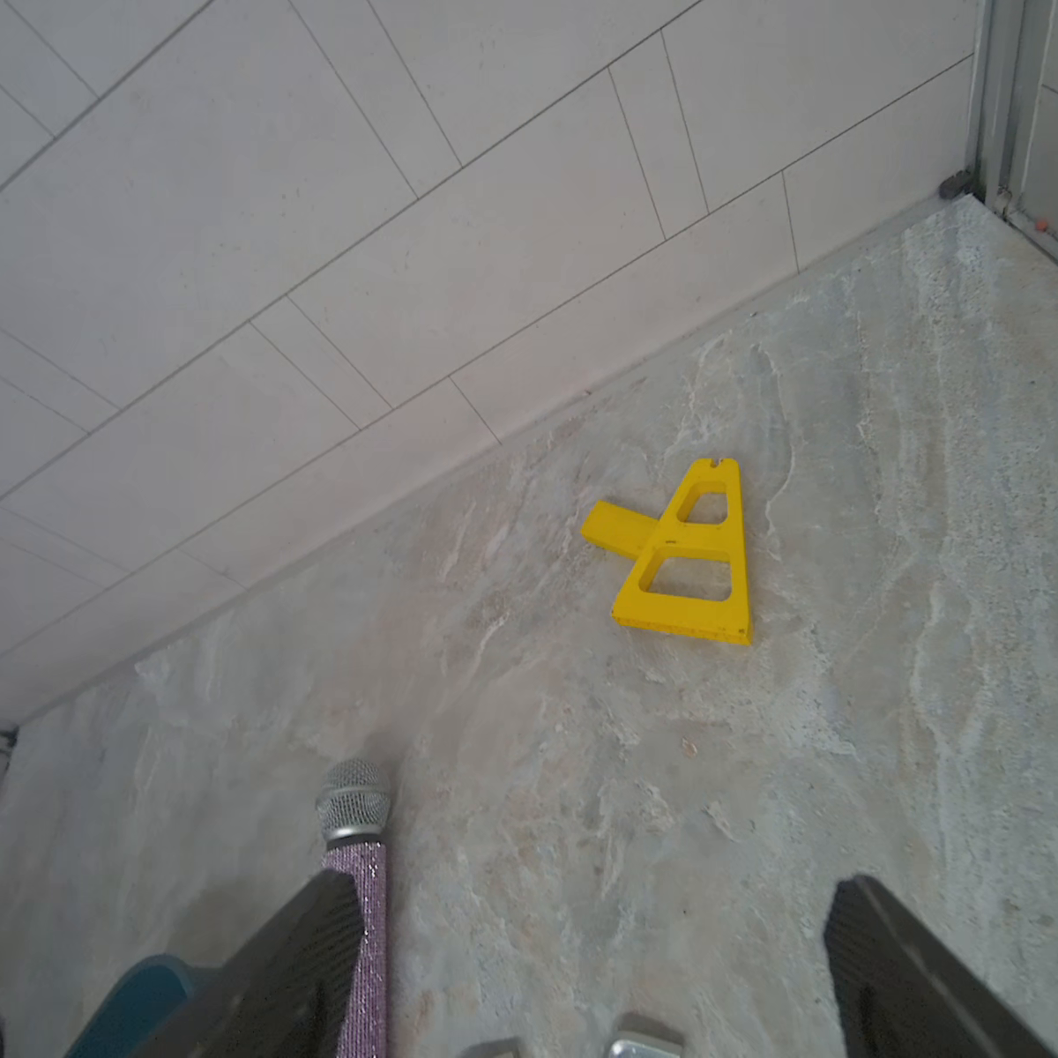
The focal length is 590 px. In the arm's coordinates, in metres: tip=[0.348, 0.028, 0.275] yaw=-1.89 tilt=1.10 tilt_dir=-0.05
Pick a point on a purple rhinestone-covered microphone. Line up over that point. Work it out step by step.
Purple rhinestone-covered microphone: pixel (355, 802)
Spot straight below the gripper: (835, 943)
Gap right in the image ≈ -0.297 m
Gap up in the image ≈ 0.077 m
Image right, in the arm's axes = (cos(yaw), sin(yaw)) = (cos(-1.89), sin(-1.89)) = (-0.314, -0.949)
Image up, in the arm's axes = (-sin(yaw), cos(yaw)) = (0.949, -0.314)
Move = gap right · image right + gap up · image up = -0.297 · (-0.314, -0.949) + 0.077 · (0.949, -0.314) = (0.166, 0.258) m
Target = tip + move = (0.348, 0.028) + (0.166, 0.258) = (0.514, 0.286) m
Distance to move = √(0.166² + 0.258²) = 0.307 m
Lined up before the move (within 0.02 m)? 0.307 ≥ 0.02, so no
